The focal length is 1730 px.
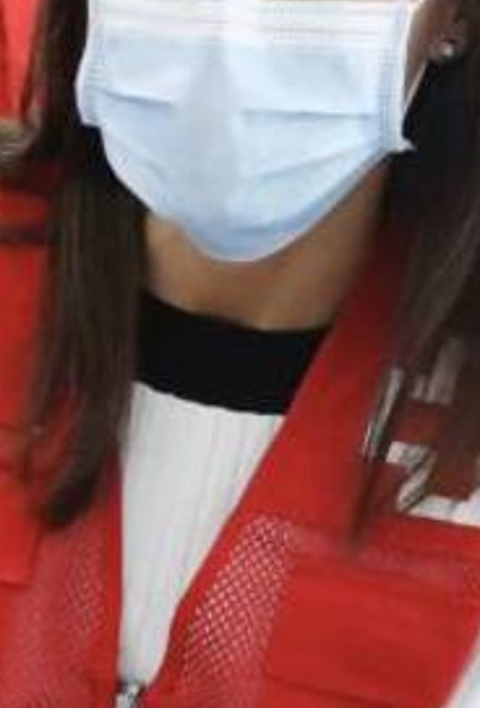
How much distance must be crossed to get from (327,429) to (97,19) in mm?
269

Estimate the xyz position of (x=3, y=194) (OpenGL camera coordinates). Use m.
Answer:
(-0.15, 0.10, -1.07)

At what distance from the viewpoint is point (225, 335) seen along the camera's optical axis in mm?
1028

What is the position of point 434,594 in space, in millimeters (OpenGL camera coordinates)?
(109, -135, -986)

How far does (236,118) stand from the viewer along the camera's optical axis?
0.95 metres

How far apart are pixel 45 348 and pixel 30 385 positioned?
23 millimetres

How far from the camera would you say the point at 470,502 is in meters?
0.99

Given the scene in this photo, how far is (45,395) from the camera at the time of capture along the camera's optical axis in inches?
39.4

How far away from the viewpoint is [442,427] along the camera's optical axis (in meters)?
1.00

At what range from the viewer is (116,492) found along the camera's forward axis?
100 cm

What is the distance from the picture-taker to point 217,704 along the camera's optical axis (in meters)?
0.98

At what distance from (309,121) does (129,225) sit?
0.15 m

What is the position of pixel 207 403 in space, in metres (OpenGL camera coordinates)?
(-0.02, -0.03, -1.02)

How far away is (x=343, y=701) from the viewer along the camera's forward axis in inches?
38.9

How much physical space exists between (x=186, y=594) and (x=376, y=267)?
0.23 meters

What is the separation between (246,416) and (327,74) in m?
0.21

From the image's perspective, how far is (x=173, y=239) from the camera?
3.51 feet

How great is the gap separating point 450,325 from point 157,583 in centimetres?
23
